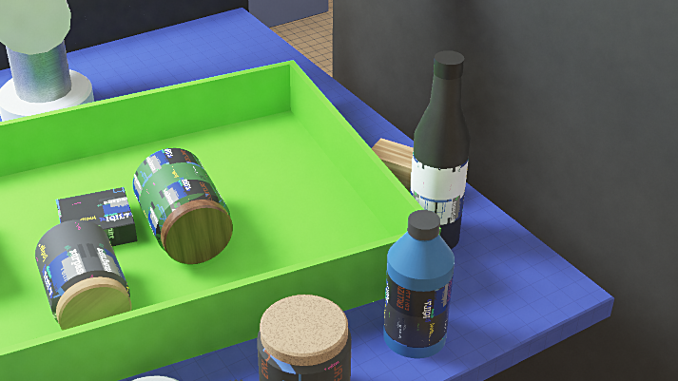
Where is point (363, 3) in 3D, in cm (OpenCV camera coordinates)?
(4.2, -31.8, 162.4)

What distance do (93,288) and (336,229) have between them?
0.307 metres

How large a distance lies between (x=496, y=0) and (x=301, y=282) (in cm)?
57.9

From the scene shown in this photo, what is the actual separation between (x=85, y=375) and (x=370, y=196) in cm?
39.8

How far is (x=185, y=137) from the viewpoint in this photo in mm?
1259

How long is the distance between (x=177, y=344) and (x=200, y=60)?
0.623m

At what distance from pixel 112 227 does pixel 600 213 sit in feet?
2.112

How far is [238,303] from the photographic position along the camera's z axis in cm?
92.7

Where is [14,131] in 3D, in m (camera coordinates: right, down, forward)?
(-0.396, -0.072, 1.157)

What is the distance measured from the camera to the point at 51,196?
3.775 feet

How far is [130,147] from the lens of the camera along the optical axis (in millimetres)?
1238

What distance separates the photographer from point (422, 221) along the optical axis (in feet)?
2.882

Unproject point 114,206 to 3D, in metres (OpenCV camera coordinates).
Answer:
(-0.258, 0.019, 1.090)

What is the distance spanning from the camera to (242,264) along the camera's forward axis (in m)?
1.052

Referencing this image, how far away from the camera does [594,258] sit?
1323 millimetres

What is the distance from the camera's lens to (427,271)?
34.74 inches

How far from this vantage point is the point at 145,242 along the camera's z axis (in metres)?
1.081
